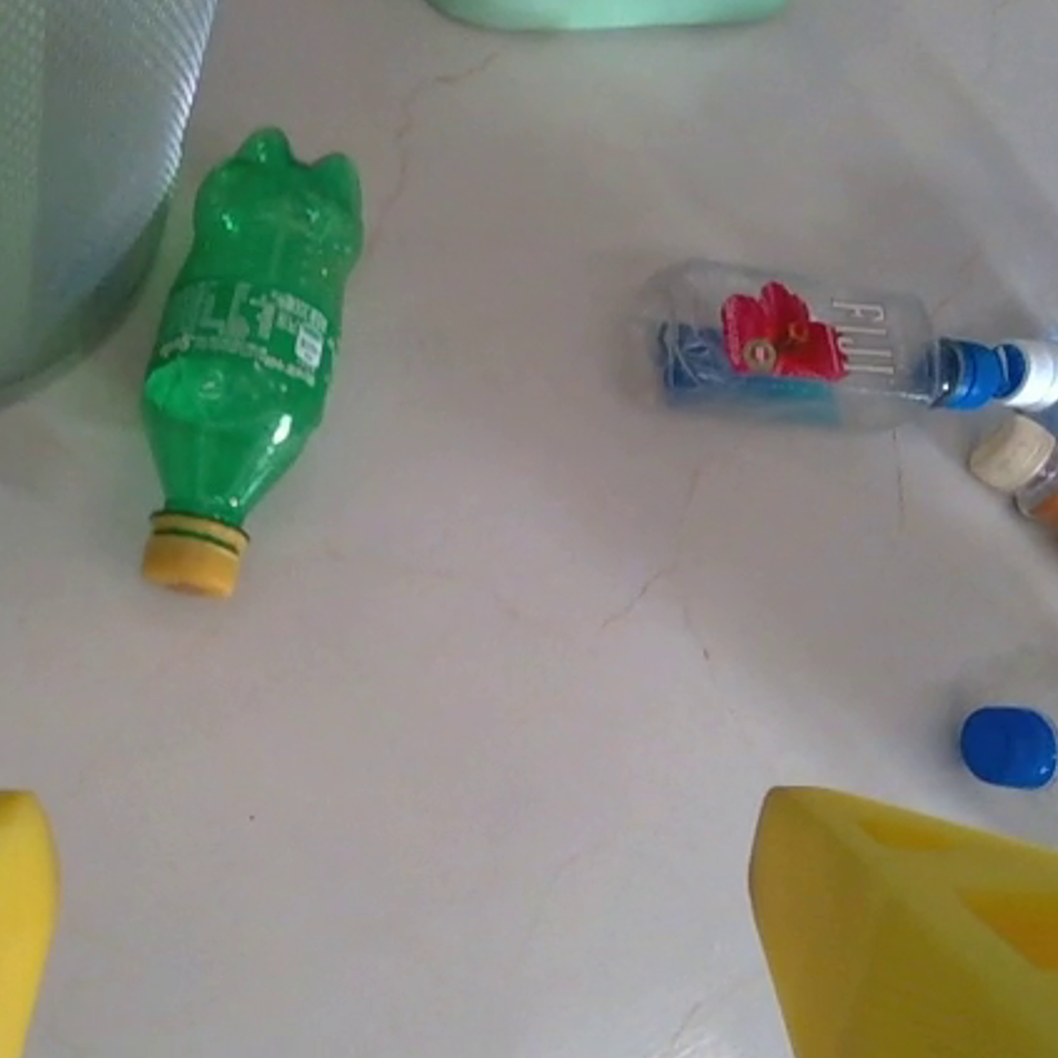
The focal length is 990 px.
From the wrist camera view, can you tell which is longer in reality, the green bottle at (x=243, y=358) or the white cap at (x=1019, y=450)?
The green bottle.
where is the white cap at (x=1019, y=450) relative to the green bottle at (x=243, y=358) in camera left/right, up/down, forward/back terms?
Right: 32.1 cm, down: 2.5 cm, forward: 12.1 cm.
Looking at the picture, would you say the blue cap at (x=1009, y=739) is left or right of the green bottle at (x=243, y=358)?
Right.
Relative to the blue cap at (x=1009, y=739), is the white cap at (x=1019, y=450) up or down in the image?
Up.
